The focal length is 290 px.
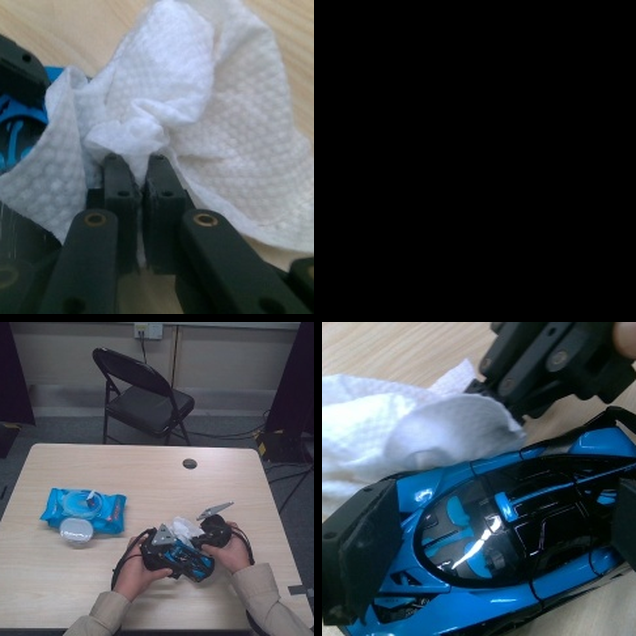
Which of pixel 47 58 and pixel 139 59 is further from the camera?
pixel 47 58

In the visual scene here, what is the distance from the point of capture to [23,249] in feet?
0.245

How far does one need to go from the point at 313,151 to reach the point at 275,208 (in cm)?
3.6

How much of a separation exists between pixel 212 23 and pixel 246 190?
0.174 ft

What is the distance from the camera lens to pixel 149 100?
0.086 meters

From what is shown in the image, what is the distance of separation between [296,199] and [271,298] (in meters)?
0.056

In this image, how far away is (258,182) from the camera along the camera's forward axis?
3.69 inches

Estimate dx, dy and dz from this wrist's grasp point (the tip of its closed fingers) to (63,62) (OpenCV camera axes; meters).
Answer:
(-0.038, -0.055, 0.028)

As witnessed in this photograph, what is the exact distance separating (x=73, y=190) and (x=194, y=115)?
0.040m

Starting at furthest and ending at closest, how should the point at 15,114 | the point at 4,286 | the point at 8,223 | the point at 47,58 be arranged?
the point at 47,58 > the point at 15,114 > the point at 8,223 > the point at 4,286

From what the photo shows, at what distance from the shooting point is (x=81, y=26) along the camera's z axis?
147 mm

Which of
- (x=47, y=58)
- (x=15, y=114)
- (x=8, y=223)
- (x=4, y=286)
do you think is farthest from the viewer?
(x=47, y=58)

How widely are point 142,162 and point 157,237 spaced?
22mm

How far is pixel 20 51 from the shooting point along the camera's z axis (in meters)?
0.091

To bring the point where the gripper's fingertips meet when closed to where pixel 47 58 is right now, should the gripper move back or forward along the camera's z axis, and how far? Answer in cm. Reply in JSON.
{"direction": "forward", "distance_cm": 3.0}

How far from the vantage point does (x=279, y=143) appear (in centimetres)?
9.4

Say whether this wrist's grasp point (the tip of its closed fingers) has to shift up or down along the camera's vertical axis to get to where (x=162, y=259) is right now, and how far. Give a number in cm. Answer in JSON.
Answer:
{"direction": "down", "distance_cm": 1.9}

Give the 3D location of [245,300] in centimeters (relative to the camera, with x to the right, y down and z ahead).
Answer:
(1.3, 2.2, 4.6)

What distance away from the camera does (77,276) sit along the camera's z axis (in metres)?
0.046

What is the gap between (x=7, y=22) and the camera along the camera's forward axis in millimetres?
153

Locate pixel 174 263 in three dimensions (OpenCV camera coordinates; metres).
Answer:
(0.004, 0.027, 0.072)

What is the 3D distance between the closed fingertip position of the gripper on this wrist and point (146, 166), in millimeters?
31

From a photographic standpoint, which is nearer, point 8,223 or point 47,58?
point 8,223

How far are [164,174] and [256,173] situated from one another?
0.034 metres

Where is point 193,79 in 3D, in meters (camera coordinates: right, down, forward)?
(0.010, -0.023, 0.086)

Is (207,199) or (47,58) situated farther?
(47,58)

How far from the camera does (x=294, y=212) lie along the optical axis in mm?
95
